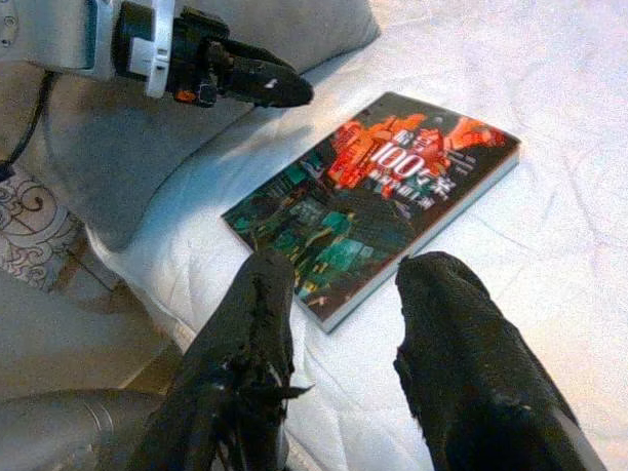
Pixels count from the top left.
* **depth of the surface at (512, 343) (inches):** 2.6
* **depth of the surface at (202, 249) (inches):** 13.7
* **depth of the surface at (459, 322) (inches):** 2.8
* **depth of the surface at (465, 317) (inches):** 2.8
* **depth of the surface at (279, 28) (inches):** 15.4
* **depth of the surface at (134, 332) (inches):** 34.0
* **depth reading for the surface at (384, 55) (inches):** 17.7
